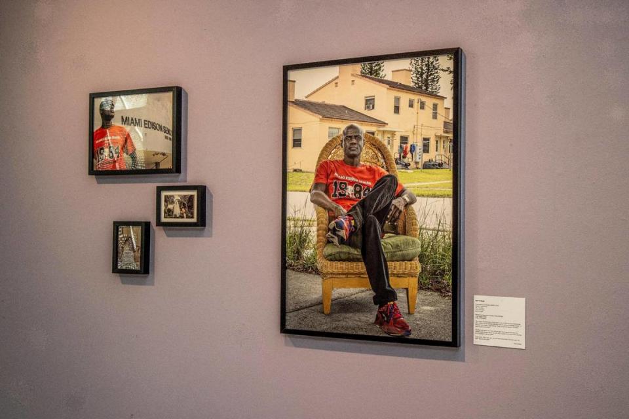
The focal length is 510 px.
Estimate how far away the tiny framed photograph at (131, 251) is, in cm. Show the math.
Endpoints: (131, 221), (131, 274)
Physical size ≈ 21.6 cm
Size in the image = 274 - 221 = 53 px
Distance from the camera = focal length * physical size / size in the image = 510 * 21.6 / 53 = 207.8 cm
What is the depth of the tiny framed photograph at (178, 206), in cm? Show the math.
Endpoints: (155, 205), (206, 205)
Physical size ≈ 19.9 cm
Size in the image = 206 - 155 = 51 px
Distance from the camera = focal length * physical size / size in the image = 510 * 19.9 / 51 = 199.0 cm
